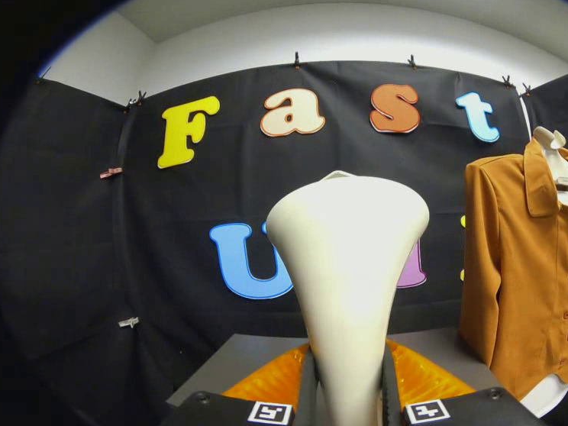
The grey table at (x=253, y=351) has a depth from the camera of 0.470m.
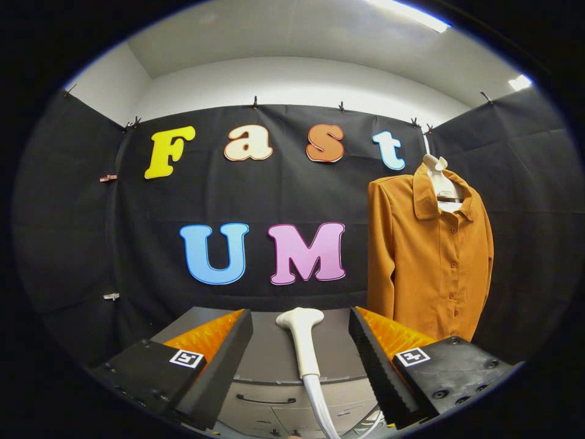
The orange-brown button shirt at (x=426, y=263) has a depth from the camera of 0.393m.
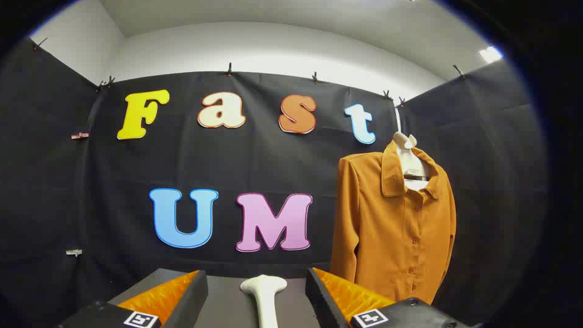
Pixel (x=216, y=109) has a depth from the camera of 0.982m.
